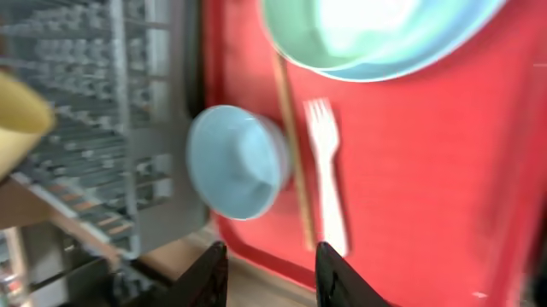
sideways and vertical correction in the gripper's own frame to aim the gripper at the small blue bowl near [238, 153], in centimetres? Left by 4.1 cm; down by 6.7 cm.
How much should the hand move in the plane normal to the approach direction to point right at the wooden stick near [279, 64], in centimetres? Right by 0.8 cm; up by 3.7 cm.
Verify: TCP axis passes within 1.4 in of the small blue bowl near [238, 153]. No.
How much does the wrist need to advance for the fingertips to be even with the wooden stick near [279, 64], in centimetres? 21.7 cm.
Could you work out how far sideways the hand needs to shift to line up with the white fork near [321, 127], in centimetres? Right by 4.7 cm.
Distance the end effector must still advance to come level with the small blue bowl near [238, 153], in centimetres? 23.0 cm.
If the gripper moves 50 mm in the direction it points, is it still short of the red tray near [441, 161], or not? Yes.
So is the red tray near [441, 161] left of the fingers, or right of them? Right.
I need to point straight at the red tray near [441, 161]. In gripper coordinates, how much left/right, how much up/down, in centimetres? Right by 13.5 cm; down by 2.6 cm.
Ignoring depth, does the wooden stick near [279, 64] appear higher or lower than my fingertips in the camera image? Higher.
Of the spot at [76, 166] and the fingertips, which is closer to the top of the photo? The spot at [76, 166].
